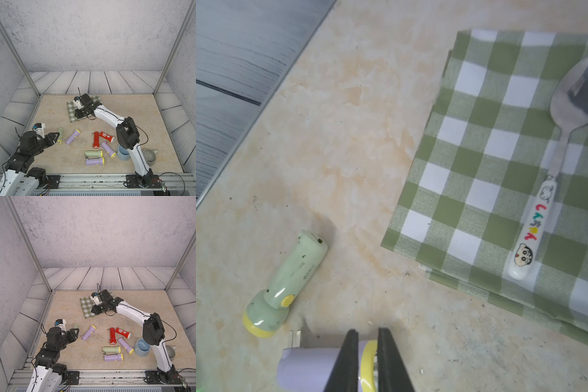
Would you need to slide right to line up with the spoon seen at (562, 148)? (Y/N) Y
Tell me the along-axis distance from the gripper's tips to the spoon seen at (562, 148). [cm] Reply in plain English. It's 12.4 centimeters.
